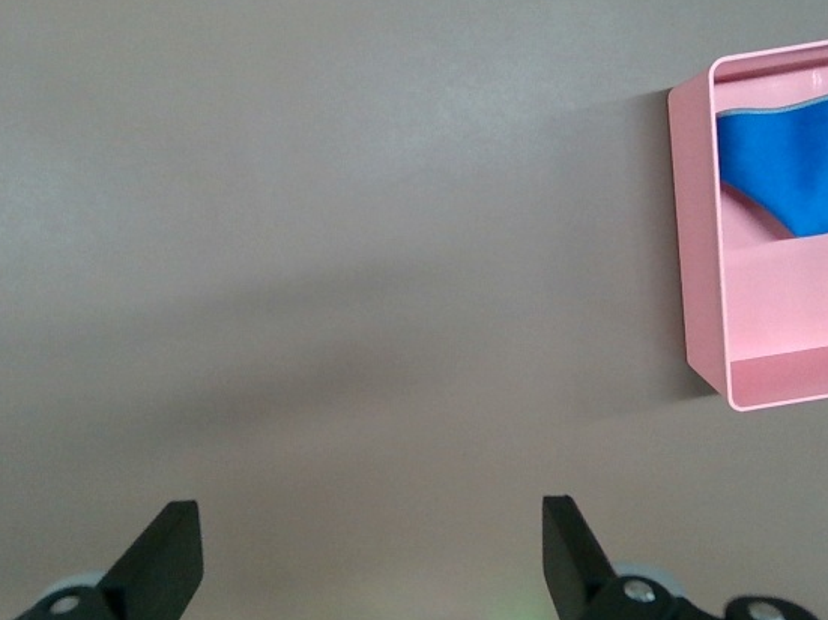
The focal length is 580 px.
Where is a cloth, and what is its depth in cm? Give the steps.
Position in the image: (800, 165)
Edge pixels: (797, 104), (820, 232)
Apparent size = √((820 - 797)² + (232 - 104)²) = 130 px
True size ≈ 13.3 cm
Distance = focal length · true size / apparent size = 580 · 13.3 / 130 = 59.3 cm
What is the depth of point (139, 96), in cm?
58.3
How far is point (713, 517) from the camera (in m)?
0.682
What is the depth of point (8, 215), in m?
0.604
